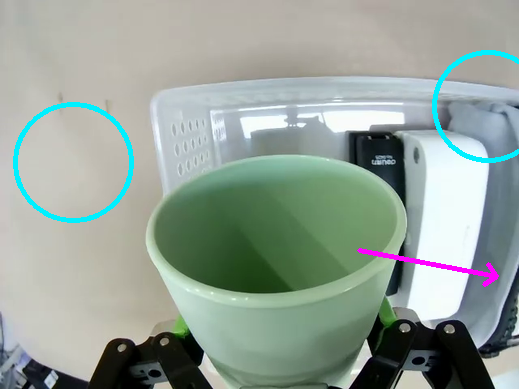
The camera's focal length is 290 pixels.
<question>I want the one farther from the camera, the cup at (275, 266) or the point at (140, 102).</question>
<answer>the point at (140, 102)</answer>
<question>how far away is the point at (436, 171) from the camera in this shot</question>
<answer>151 millimeters</answer>
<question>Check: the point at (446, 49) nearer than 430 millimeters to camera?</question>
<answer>yes</answer>
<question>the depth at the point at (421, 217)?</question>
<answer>165 millimeters</answer>
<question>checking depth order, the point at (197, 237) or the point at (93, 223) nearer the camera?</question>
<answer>the point at (197, 237)</answer>
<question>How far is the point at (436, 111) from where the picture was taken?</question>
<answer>197 millimeters</answer>
